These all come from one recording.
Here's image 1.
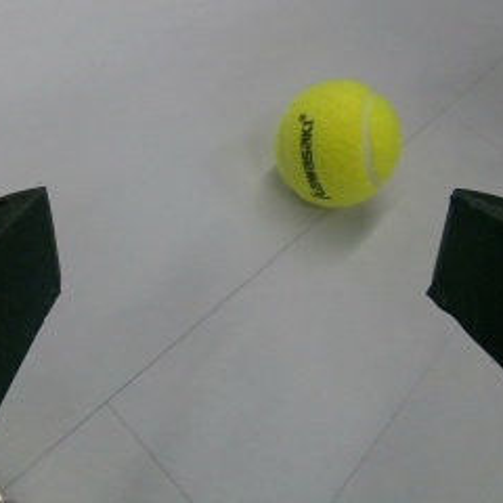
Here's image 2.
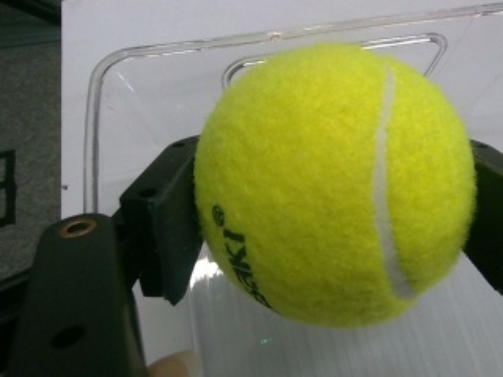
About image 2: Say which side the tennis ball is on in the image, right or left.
right
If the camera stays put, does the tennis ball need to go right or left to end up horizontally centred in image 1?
left
